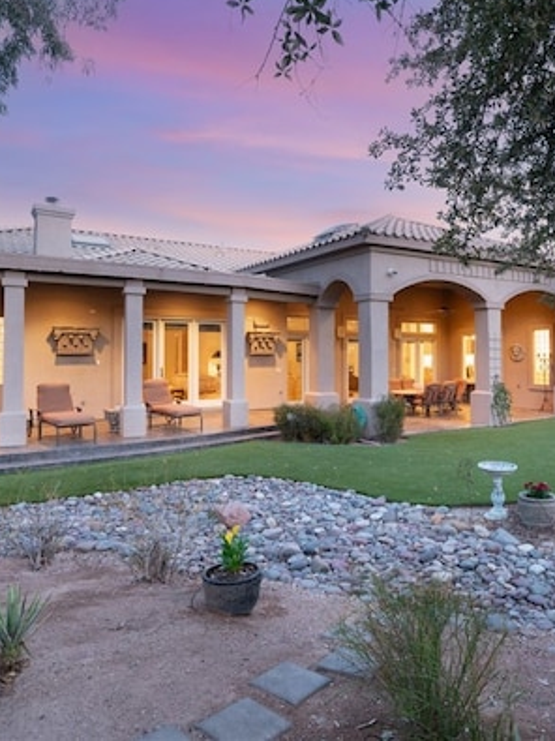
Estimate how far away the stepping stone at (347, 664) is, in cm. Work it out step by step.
Endpoints: (318, 661), (371, 674)
Actual size ≈ 31.0 cm
Size in the image = √((371 − 318)² + (674 − 661)²) = 55 px
Focal length ≈ 580 px
Distance from the camera = focal length × actual size ÷ size in the image = 580 × 31.0 ÷ 55 = 326.9 cm
